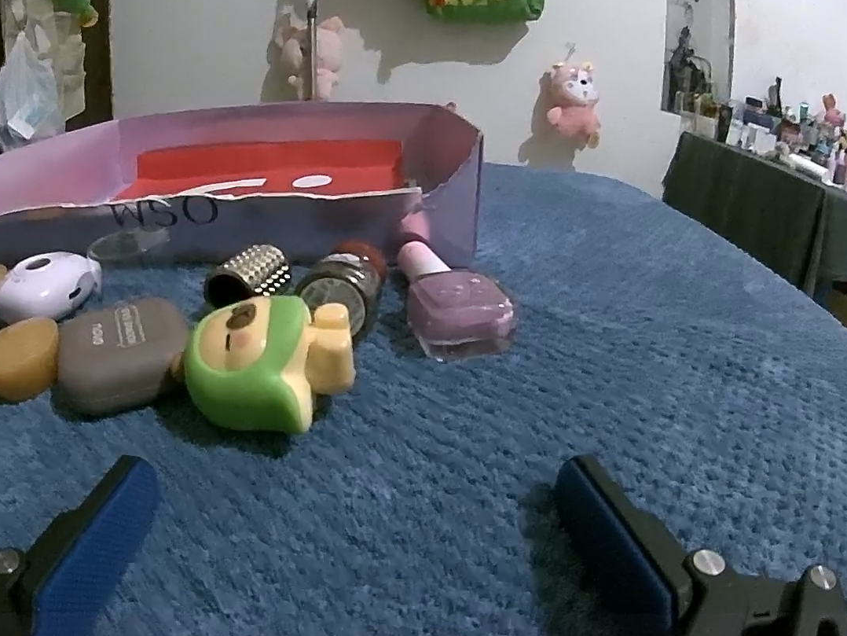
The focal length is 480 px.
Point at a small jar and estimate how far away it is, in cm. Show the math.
Position in the image: (352, 274)
Opposite edges: (318, 262), (378, 303)
Size in the image = sqrt((378 - 318)^2 + (303 - 262)^2) = 73 px
Actual size ≈ 2.6 cm
Depth = focal length * actual size / size in the image = 480 * 2.6 / 73 = 17.1 cm
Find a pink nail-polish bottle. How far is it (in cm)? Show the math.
Position in the image: (461, 313)
Opposite edges: (407, 305), (501, 288)
Size in the image = sqrt((501 - 407)^2 + (305 - 288)^2) = 96 px
Actual size ≈ 3.5 cm
Depth = focal length * actual size / size in the image = 480 * 3.5 / 96 = 17.5 cm
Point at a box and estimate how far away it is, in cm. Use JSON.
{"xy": [55, 193], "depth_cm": 32.6}
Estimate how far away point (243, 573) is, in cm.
9.3
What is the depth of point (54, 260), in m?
0.194
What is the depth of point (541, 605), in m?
0.084
